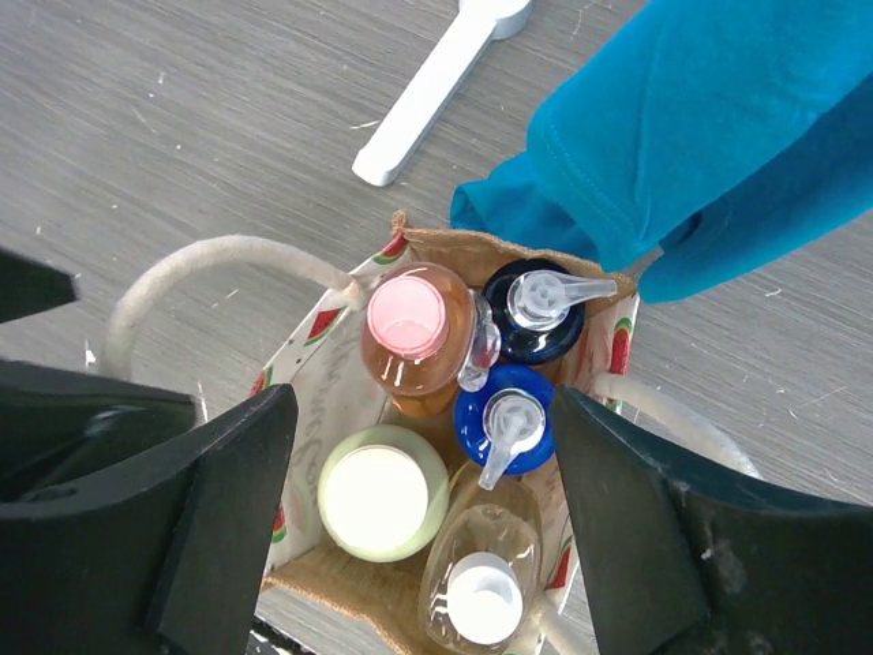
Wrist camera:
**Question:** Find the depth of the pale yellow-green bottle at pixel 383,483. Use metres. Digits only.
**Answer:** 0.24

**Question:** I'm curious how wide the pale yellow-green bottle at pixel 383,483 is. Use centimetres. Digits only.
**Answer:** 6

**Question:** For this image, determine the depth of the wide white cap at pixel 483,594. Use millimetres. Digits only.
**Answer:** 211

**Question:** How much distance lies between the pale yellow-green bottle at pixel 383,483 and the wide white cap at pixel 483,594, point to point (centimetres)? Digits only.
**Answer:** 6

